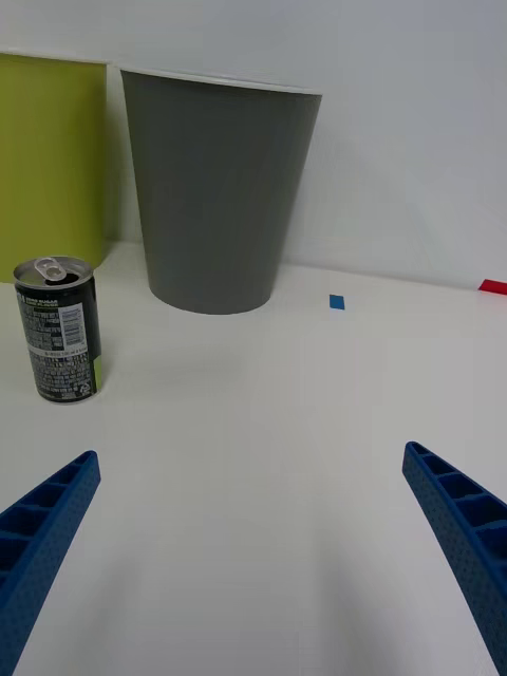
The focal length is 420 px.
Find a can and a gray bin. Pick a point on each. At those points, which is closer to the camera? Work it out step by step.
Can: pixel (58, 306), depth ≈ 27.6 cm
Gray bin: pixel (217, 191), depth ≈ 38.5 cm
Compare the depths: 27.6 < 38.5
Answer: can
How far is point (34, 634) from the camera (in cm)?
19.4
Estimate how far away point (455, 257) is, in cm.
59.7
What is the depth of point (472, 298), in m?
0.591
